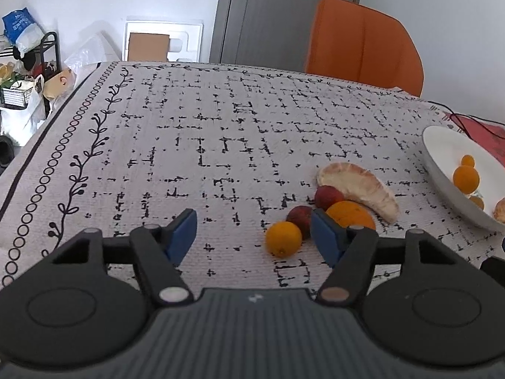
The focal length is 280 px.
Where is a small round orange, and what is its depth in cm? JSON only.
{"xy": [346, 213], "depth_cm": 18.4}
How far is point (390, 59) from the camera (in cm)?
78.9
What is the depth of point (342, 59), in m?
0.724
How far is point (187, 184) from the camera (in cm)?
21.8
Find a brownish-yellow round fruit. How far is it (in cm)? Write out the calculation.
Location: (283, 236)
Endpoints: (265, 239), (302, 239)
Size in the image = 302 - 265 = 37 px
True size ≈ 2.5 cm
Depth = focal length * true size / size in the image = 280 * 2.5 / 37 = 18.9 cm
